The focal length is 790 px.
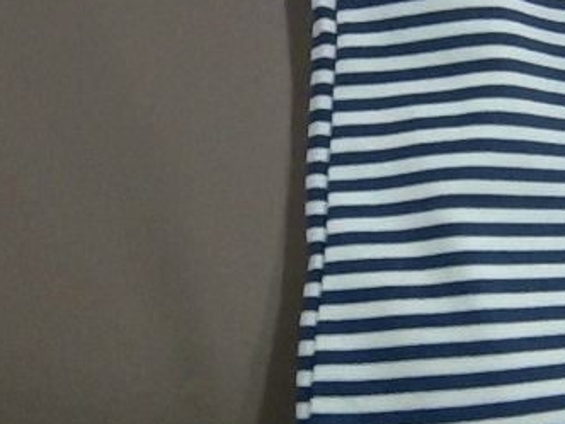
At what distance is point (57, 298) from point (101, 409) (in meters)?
0.025

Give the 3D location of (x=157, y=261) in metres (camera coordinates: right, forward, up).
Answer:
(-0.027, 0.177, -0.011)

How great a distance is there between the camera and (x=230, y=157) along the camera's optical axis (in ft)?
0.604

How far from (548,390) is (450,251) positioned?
0.129ft

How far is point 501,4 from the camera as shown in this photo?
0.651 ft

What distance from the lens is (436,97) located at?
193mm

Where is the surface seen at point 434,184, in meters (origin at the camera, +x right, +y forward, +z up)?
(0.036, 0.187, 0.006)

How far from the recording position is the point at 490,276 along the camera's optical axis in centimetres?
18.4

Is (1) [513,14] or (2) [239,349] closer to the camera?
(2) [239,349]

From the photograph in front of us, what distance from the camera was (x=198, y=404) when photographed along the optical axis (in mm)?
172

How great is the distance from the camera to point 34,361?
169 mm

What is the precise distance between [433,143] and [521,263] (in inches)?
1.39

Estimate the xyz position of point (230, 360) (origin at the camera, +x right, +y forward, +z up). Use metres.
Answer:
(-0.011, 0.175, -0.032)

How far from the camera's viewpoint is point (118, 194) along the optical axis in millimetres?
178

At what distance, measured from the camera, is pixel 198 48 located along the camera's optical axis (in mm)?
188

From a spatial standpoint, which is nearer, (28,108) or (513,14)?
(28,108)

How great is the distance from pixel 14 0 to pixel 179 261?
0.071 m

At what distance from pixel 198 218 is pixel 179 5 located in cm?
5.2

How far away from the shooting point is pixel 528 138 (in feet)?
0.637

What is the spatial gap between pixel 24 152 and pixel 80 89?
0.75 inches
